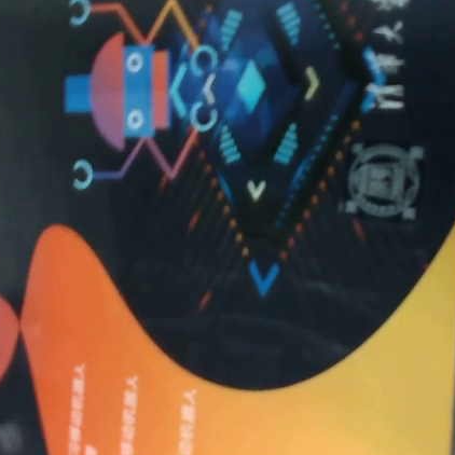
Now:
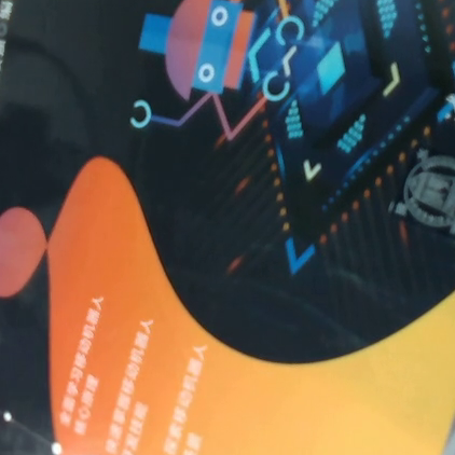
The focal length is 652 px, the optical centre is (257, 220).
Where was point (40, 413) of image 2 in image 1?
out of view
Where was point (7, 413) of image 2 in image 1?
out of view
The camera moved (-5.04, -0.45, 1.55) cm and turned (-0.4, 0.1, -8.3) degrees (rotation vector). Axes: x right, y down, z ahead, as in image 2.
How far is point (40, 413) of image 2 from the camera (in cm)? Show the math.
Same point in image 1: out of view, so can't triangulate
Depth by eye ≈ 17.5 cm
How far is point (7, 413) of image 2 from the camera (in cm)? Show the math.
Same point in image 1: out of view, so can't triangulate
Depth by eye ≈ 18.0 cm
